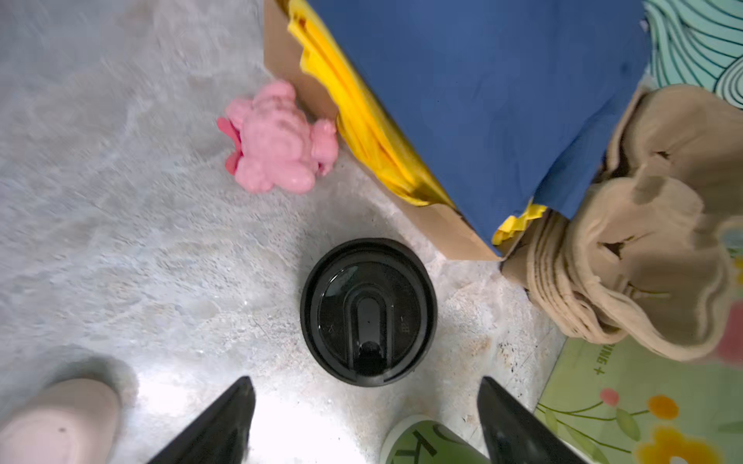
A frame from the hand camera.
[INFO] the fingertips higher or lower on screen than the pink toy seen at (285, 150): lower
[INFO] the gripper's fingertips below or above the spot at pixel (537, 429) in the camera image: above
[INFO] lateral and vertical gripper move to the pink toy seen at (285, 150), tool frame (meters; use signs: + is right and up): -0.043, 0.064
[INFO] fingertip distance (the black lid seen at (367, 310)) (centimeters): 6.2
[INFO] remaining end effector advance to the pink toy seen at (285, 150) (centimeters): 9.0
